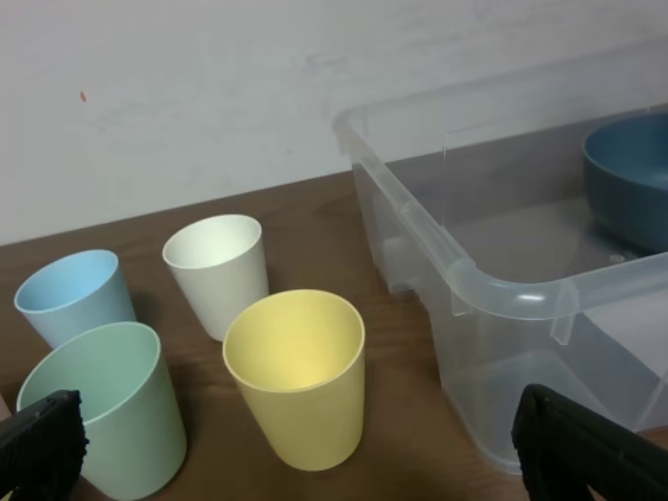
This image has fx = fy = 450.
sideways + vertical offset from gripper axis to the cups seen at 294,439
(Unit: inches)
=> 0.1 in to the right; 4.7 in down
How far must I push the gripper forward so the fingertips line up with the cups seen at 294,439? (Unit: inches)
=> Approximately 3.9 in
